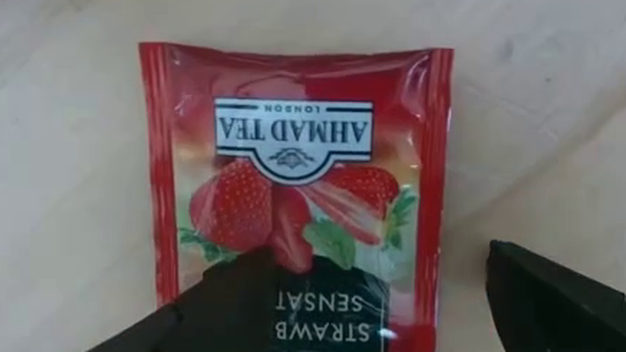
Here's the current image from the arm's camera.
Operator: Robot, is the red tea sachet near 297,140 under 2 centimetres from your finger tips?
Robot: no
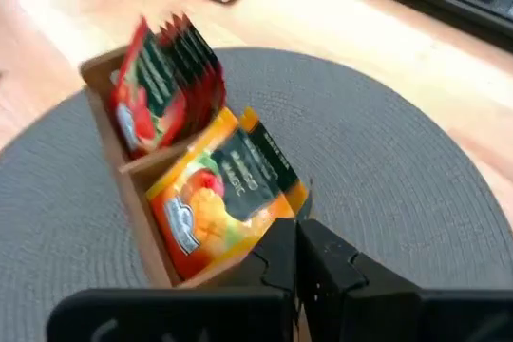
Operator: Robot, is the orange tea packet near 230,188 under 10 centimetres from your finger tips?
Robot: yes
